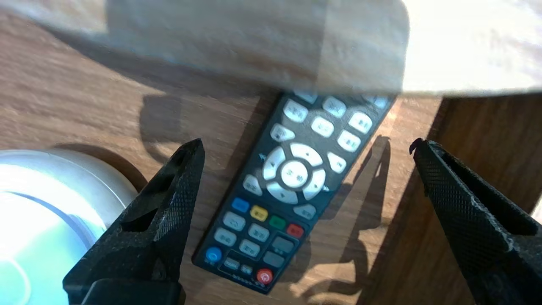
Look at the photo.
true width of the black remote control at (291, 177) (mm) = 46
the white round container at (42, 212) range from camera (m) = 0.101
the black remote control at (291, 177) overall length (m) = 0.112
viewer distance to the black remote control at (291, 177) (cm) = 13.1
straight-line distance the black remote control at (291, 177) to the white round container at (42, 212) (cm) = 10.0
